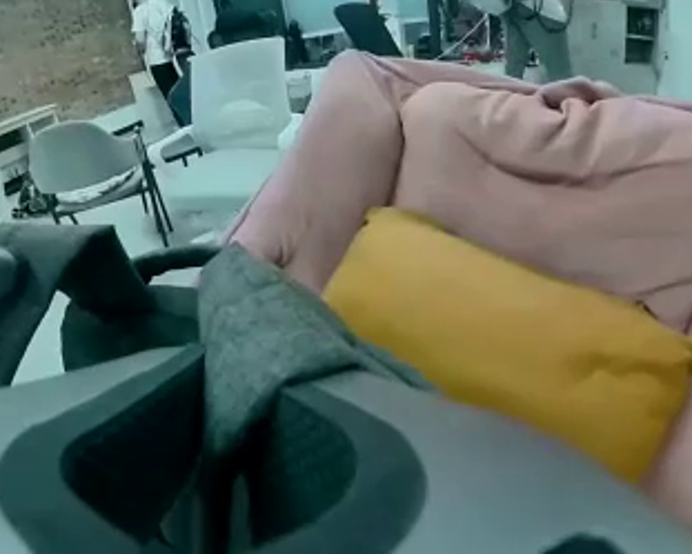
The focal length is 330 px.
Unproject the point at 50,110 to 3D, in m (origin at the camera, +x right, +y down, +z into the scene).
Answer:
(-2.907, -1.581, 2.188)

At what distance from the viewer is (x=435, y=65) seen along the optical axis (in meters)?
0.407

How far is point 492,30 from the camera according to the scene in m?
2.628

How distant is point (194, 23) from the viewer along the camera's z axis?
297.1cm

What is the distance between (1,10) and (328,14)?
375.9cm

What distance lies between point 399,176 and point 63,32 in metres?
4.524

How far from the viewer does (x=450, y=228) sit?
394 mm

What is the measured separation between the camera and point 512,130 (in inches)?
13.08

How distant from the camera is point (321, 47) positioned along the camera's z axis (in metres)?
3.354

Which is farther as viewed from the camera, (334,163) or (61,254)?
(334,163)

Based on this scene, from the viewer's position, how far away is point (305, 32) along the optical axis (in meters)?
3.259

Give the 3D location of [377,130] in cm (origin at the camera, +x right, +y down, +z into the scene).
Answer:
(4.8, -18.6, 42.4)

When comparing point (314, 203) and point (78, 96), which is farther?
point (78, 96)

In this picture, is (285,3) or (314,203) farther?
(285,3)

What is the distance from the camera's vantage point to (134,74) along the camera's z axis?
3.309 metres

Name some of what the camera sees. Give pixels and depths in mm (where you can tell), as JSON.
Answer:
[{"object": "backpack", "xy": [256, 330]}, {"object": "orange cushion", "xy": [515, 339], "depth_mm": 300}]

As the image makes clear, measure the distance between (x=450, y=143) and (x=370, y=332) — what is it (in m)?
0.224

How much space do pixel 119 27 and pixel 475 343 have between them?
16.702ft
